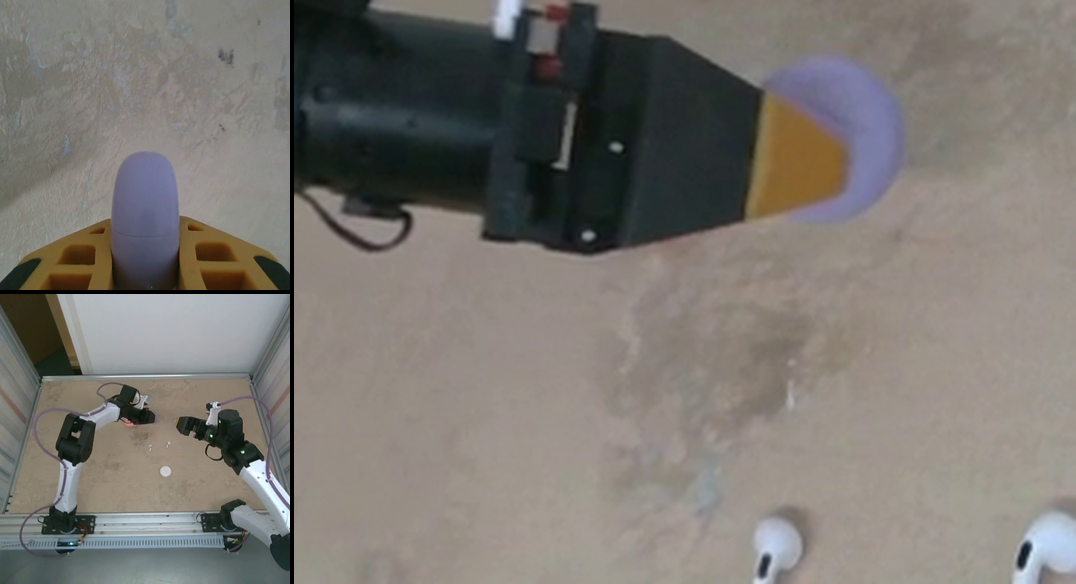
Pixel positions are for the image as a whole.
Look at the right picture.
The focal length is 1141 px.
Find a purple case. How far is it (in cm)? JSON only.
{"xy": [867, 120], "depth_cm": 33.8}
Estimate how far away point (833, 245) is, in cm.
39.5
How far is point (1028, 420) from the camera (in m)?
0.327
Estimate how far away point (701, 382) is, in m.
0.402
